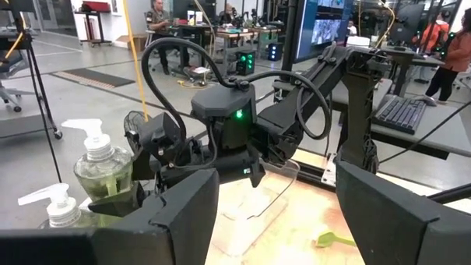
Which direction, right or left, do you sweep the bottle located at <103, 167> to get it farther from the gripper, as the camera sees it?
Answer:
left
From the viewpoint of someone looking back toward the camera, is the white pump located at <63, 210> on their left or right?
Answer:
right
